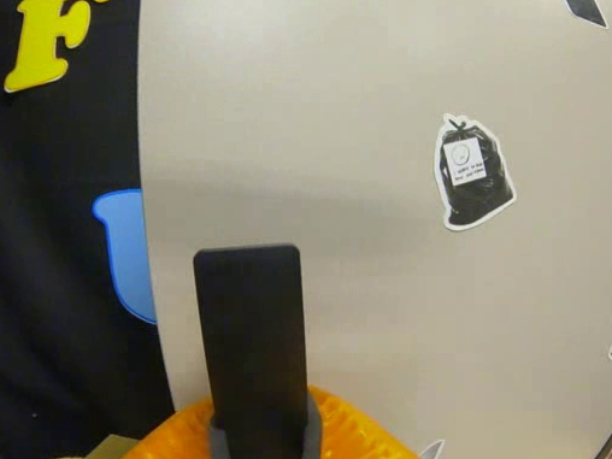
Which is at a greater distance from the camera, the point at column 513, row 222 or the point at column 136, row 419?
The point at column 136, row 419
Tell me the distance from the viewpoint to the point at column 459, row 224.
18 centimeters
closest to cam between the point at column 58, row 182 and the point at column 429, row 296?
The point at column 429, row 296
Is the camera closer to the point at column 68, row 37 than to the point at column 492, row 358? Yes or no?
No
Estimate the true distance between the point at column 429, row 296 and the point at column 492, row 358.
6 centimeters
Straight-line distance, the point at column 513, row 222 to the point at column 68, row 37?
85 centimeters
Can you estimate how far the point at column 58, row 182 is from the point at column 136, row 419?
58 centimeters
